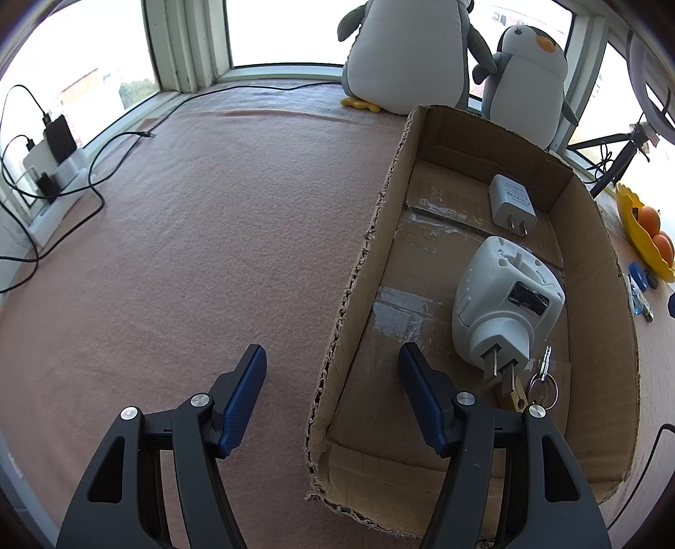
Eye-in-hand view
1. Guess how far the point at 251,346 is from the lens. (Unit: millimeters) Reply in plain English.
Seen from the camera, the point at 251,346 lies at a depth of 113 mm.
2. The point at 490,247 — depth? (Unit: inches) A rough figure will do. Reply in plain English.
The point at 490,247 is at a depth of 4 in.
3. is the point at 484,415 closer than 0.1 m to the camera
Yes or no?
yes
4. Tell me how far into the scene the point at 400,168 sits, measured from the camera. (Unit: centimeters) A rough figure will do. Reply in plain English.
Along the camera's viewing axis, the point at 400,168 is 13 cm out.
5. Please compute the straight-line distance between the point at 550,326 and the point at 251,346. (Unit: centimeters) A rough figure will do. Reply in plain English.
The point at 251,346 lies at a distance from the point at 550,326 of about 14 cm.
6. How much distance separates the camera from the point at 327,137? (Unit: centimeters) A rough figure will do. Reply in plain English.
Relative to the camera, the point at 327,137 sits at a depth of 24 cm.
